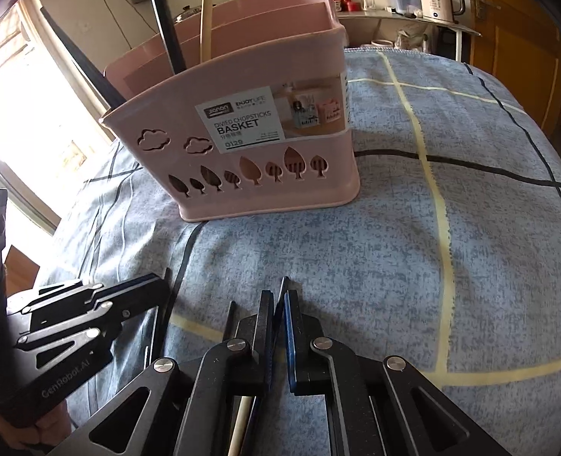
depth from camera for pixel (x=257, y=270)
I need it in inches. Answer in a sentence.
From the viewpoint of this photo, pixel (x=257, y=270) is 5.5 in away.
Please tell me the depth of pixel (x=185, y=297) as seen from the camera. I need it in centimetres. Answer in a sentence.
In camera coordinates, pixel (x=185, y=297) has a depth of 14.2 cm.
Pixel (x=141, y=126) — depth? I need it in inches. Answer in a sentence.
The camera is separated from pixel (x=141, y=126) by 4.3 in.
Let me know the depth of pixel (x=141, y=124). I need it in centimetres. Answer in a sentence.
Seen from the camera, pixel (x=141, y=124) lies at a depth of 10.7 cm.
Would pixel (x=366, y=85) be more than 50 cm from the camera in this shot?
Nope.
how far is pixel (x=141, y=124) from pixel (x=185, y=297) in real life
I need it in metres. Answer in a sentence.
As the crow flies, pixel (x=185, y=297) to pixel (x=141, y=124) is 0.112 m.
